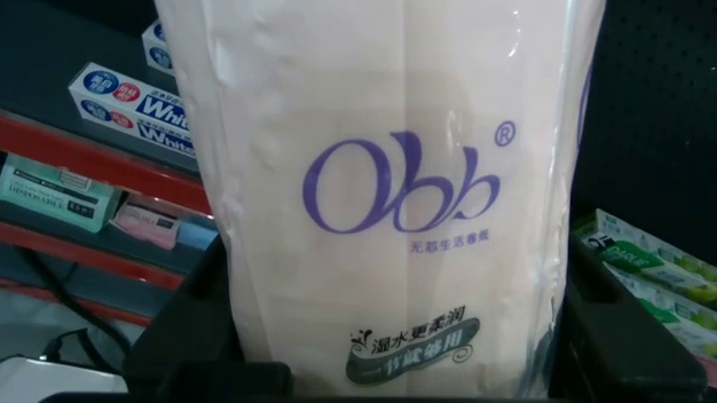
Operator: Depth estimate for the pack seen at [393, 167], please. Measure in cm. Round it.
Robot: 6
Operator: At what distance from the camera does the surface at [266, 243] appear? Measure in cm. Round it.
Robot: 7
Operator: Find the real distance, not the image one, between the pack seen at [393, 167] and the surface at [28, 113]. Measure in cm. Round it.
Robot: 43
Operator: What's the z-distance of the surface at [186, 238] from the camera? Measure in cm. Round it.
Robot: 73
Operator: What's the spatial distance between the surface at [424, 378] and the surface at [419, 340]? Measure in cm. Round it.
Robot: 1
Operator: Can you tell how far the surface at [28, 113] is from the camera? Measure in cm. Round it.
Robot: 35
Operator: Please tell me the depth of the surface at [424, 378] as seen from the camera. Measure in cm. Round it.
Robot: 8
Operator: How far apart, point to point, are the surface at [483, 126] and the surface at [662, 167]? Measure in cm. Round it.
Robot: 69
